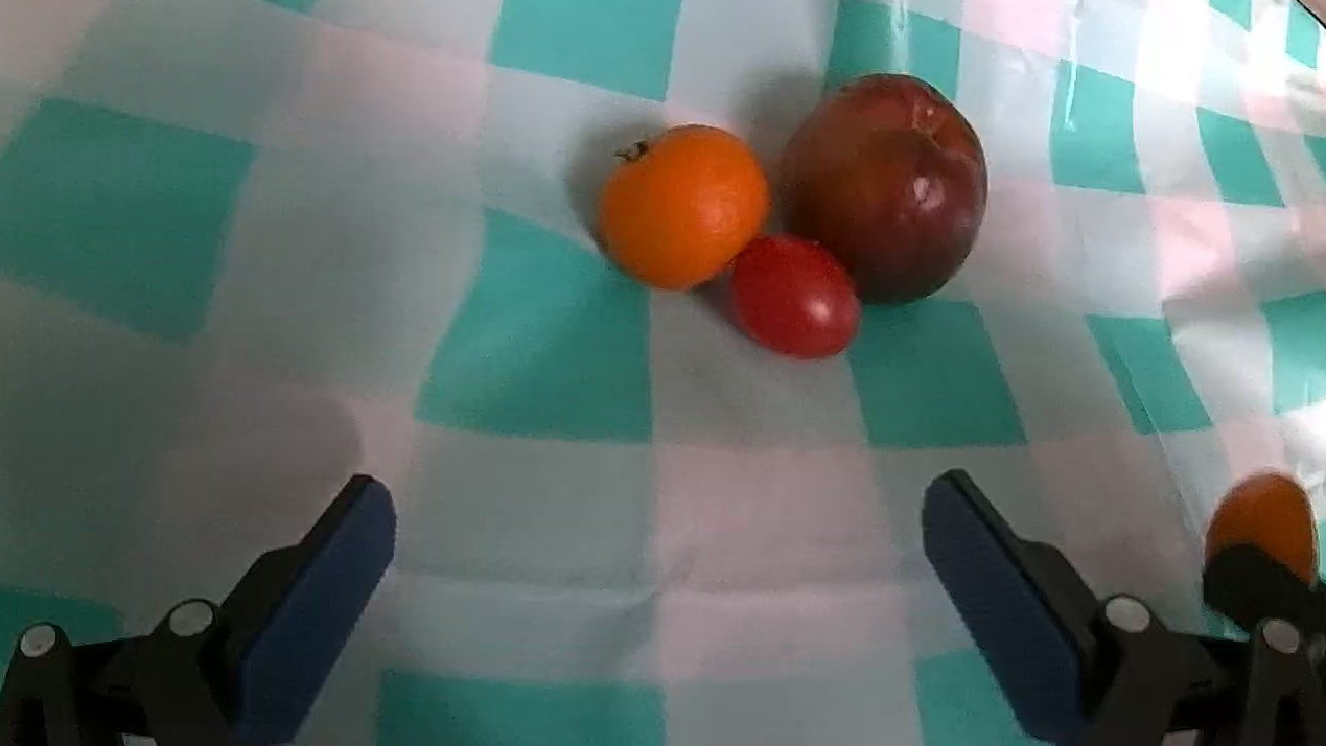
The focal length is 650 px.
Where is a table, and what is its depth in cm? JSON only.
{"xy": [142, 200], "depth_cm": 8.8}
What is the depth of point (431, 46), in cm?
17.0
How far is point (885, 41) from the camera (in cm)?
20.5
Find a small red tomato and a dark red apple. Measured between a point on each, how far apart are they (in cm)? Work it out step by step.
Small red tomato: pixel (795, 296), depth ≈ 15.9 cm
Dark red apple: pixel (886, 186), depth ≈ 16.1 cm
Gap in the image plane ≈ 3.9 cm
Depth gap = 16.1 - 15.9 = 0.2 cm
Total distance = √(gap in the image plane² + depth gap²) = √(3.9² + 0.2²) = 3.9 cm
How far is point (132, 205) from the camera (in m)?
0.086
